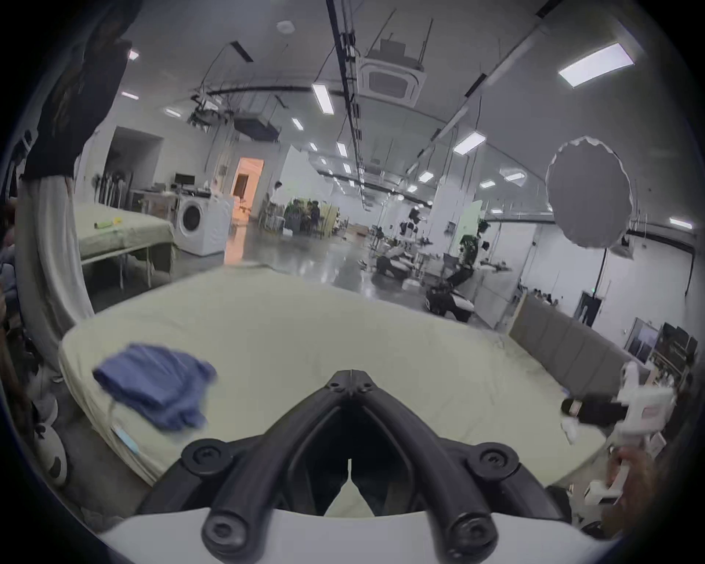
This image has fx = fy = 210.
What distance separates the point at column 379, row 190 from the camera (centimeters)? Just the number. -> 754.2
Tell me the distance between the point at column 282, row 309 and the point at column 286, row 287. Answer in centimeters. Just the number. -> 23.2
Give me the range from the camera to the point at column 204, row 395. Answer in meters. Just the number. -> 0.288
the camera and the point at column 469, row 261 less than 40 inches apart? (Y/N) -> N.
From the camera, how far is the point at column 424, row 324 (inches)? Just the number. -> 40.5
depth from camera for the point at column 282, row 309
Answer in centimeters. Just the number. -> 73.2
